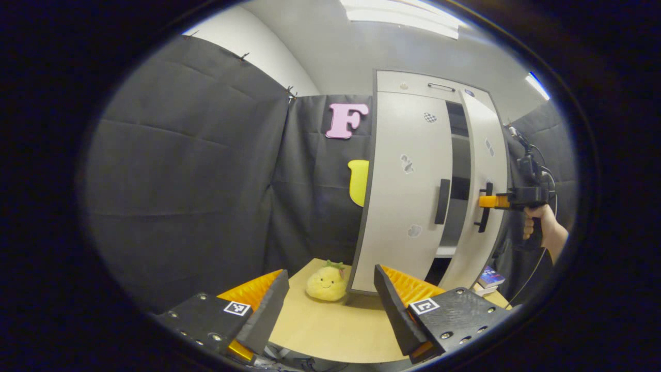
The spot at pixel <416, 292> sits 8.6 cm from the camera.
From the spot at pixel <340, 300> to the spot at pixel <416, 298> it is 71.1 cm.
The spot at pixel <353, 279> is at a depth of 51.6 cm.
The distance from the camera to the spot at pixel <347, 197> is 103.9 cm.
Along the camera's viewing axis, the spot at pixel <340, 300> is 58.9 cm out.
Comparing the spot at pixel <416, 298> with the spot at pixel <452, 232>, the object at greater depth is the spot at pixel <452, 232>.
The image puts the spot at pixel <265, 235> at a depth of 106.5 cm.
